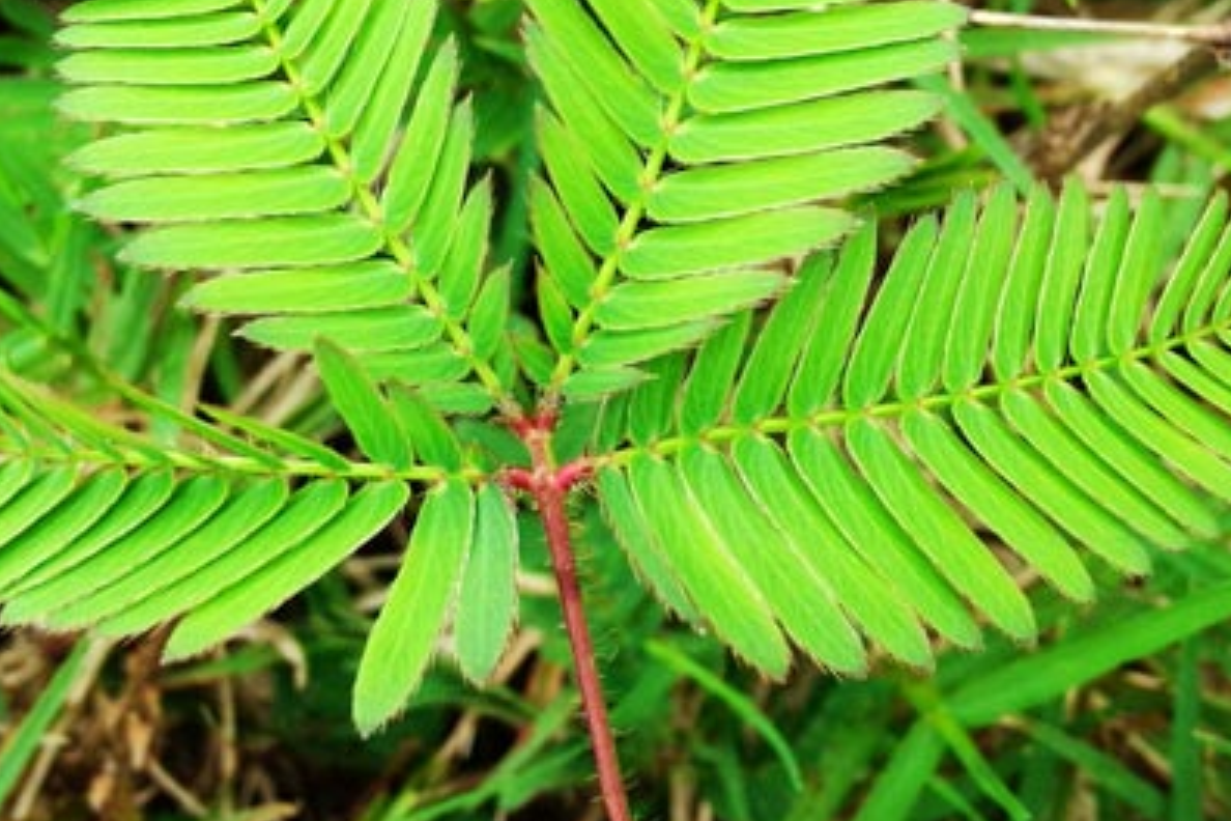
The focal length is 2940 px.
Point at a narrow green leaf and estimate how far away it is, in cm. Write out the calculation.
Pixel: (414, 607)
Endpoints: (365, 735), (461, 486)
Apparent size = √((461 − 365)² + (735 − 486)²) = 267 px
Physical size ≈ 1.5 cm
Distance from the camera = focal length × physical size ÷ apparent size = 2940 × 1.5 ÷ 267 = 16.5 cm
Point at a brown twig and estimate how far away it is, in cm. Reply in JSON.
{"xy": [1220, 35], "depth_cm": 19.3}
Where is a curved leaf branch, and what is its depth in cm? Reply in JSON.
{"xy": [722, 41], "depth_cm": 16.5}
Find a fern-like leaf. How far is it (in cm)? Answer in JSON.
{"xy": [965, 424], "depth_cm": 16.6}
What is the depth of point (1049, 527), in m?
0.163
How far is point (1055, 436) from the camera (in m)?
0.164
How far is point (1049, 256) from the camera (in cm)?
16.6
